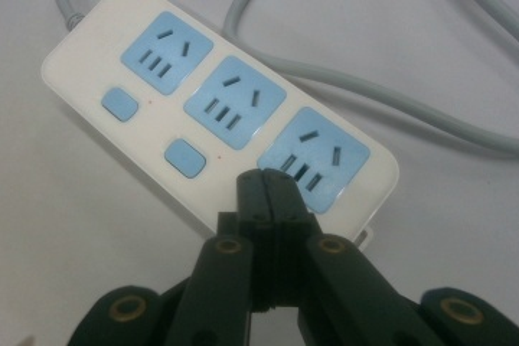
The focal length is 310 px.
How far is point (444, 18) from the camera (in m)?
0.17
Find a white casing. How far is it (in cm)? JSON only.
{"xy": [82, 68], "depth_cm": 15.1}
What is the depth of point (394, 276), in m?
0.14
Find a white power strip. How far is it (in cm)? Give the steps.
Position in the image: (199, 113)
Endpoints: (69, 35), (367, 234)
Span in pixels = sqrt((367 - 69)^2 + (234 - 35)^2) = 358 px
Real span: about 17.4 cm
Distance = focal length * real span / span in pixels = 310 * 17.4 / 358 = 15.1 cm
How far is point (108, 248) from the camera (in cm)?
15.9
